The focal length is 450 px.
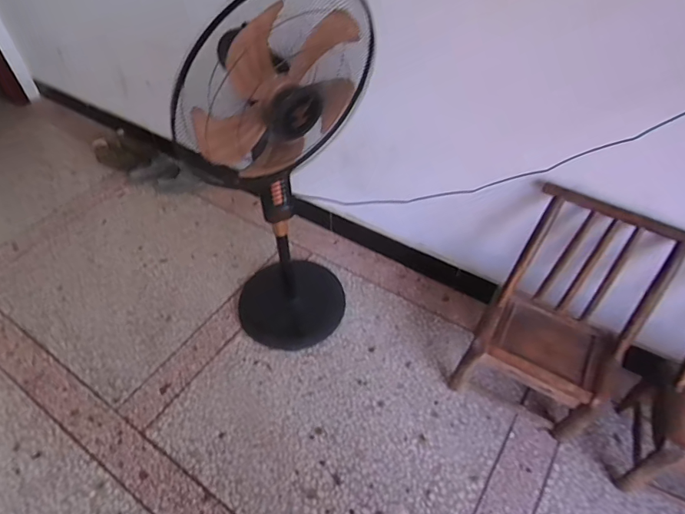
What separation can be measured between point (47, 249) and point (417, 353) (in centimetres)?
167.2

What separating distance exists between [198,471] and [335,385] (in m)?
0.505

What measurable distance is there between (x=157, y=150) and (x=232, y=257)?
2.853 feet

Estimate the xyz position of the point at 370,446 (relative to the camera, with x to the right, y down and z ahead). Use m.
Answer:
(0.085, 0.592, 1.411)

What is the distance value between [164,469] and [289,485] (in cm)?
39.1

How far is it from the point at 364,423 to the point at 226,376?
0.505 m

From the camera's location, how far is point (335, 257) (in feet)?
6.552

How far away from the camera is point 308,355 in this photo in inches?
64.08

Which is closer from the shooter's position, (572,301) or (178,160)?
(572,301)

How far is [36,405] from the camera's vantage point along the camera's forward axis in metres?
1.475

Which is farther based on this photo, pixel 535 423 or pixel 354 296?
pixel 354 296

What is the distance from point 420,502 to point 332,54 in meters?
1.225

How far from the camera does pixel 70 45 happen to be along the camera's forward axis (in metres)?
2.258

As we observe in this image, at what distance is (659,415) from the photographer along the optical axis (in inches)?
45.44

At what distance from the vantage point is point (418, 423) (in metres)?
1.454

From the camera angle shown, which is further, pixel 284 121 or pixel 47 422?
pixel 47 422

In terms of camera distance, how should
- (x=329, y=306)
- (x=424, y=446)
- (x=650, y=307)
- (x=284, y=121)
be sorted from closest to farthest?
1. (x=284, y=121)
2. (x=650, y=307)
3. (x=424, y=446)
4. (x=329, y=306)

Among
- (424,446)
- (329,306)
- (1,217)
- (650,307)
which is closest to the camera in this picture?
(650,307)

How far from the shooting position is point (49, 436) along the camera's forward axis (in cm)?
141.0

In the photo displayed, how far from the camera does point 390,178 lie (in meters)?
1.678

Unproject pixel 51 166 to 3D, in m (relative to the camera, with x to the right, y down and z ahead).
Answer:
(-1.629, -0.507, 2.429)

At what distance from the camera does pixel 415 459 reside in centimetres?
138.6

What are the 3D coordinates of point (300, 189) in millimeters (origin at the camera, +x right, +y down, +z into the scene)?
(-184, -293, 1929)
